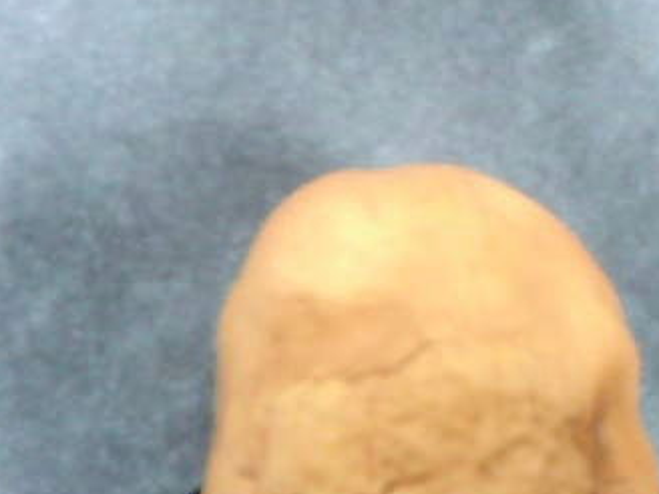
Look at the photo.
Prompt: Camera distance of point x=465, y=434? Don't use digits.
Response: eight centimetres

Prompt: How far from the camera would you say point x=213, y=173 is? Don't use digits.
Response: fifteen centimetres

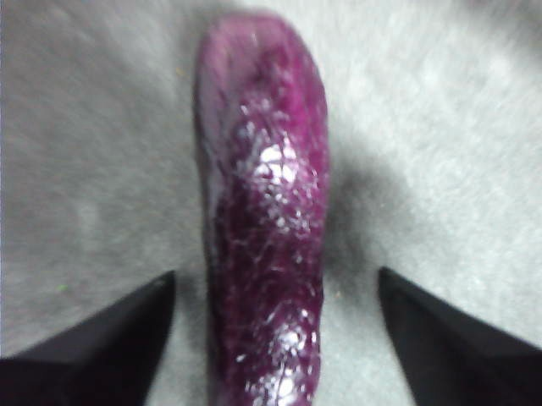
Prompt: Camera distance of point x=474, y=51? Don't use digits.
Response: fifteen centimetres

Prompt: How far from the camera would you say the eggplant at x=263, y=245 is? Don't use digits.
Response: ten centimetres

